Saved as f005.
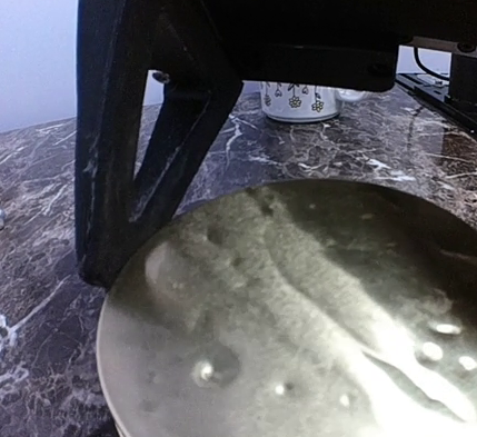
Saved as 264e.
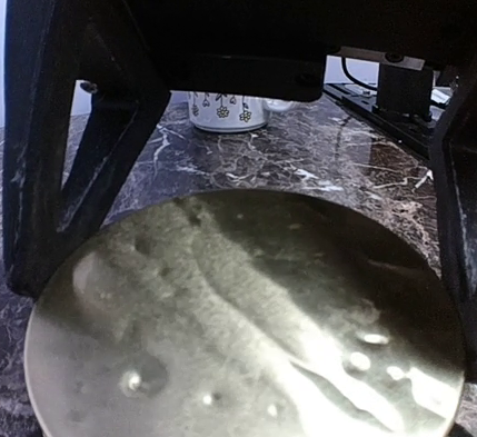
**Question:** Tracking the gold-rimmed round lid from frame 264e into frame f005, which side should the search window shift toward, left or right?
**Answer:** Right.

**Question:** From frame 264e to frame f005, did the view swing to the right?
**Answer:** No.

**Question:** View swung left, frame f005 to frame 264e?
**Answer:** No.

